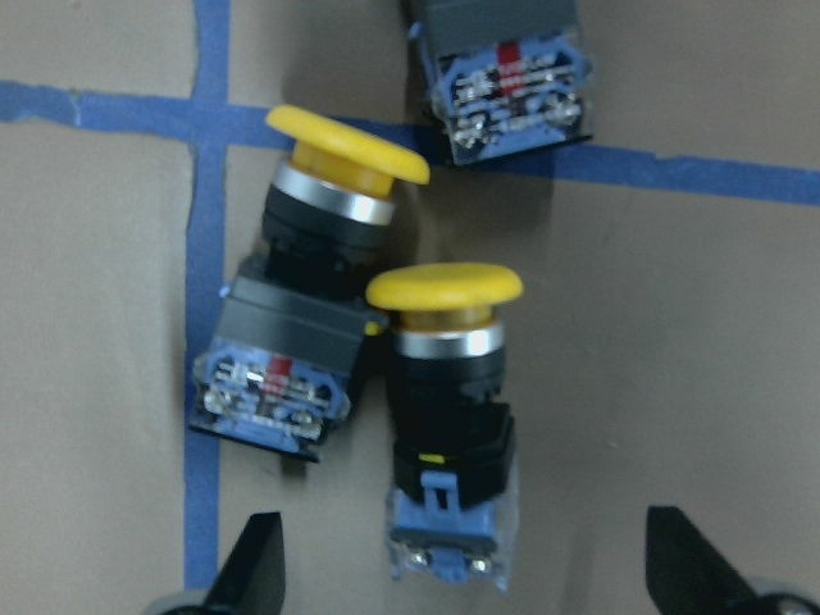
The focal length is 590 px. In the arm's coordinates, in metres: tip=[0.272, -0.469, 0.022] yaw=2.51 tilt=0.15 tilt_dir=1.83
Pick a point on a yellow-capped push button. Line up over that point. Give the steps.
Yellow-capped push button: at (337, 153)
Where the gripper would land: (459, 522)
Offset right in the picture ≈ -0.027 m
Offset up in the picture ≈ 0.097 m
Picture right, in the arm's axes = (cos(yaw), sin(yaw)) = (cos(2.51), sin(2.51)) = (-0.807, 0.590)
Picture up, in the arm's axes = (-sin(yaw), cos(yaw)) = (-0.590, -0.807)
Move = offset right × picture right + offset up × picture up = -0.027 × (-0.807, 0.590) + 0.097 × (-0.590, -0.807) = (-0.035, -0.094) m
New position = tip + move = (0.272, -0.469) + (-0.035, -0.094) = (0.237, -0.563) m
Length of the move = √((-0.035)² + (-0.094)²) = 0.100 m
Lined up before the move (within 0.02 m)? 0.100 ≥ 0.02, so no
